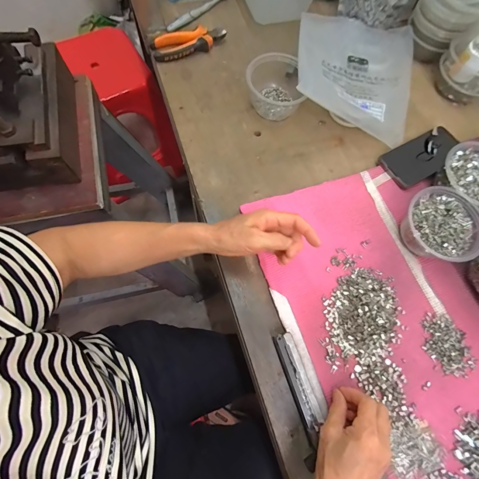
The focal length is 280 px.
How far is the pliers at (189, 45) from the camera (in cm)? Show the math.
Edges: (152, 51), (227, 33)
Real size across the line of sight ~ 15.2 cm
Apparent size = sqrt((227 - 152)**2 + (51 - 33)**2) = 77 px
Depth = focal length * real size / apparent size = 280 * 15.2 / 77 = 55.3 cm
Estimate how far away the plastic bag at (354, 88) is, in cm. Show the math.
Edges: (391, 28), (391, 148)
Real size across the line of sight ~ 22.1 cm
Apparent size = 148 - 28 = 120 px
Depth = focal length * real size / apparent size = 280 * 22.1 / 120 = 51.6 cm
